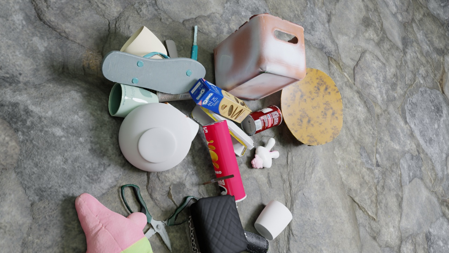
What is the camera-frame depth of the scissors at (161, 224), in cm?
80.9
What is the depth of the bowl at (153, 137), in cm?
76.9
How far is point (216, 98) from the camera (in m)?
0.884
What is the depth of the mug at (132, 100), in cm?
81.3
